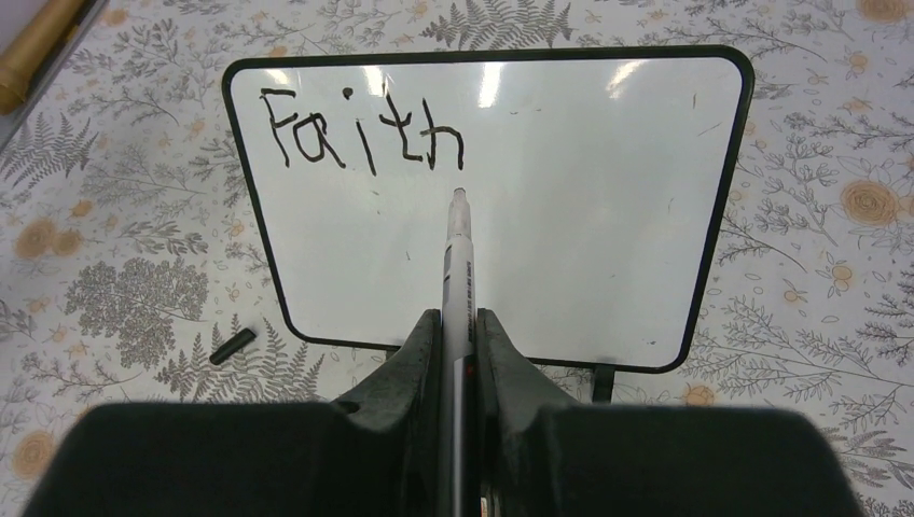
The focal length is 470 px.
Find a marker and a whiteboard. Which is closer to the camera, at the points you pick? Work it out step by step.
Marker: pixel (458, 458), depth ≈ 9.2 cm
Whiteboard: pixel (585, 142), depth ≈ 26.2 cm
Comparison: 9.2 < 26.2
Closer to the camera: marker
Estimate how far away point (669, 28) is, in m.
0.446
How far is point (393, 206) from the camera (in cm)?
30.0
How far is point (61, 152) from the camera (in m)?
0.517
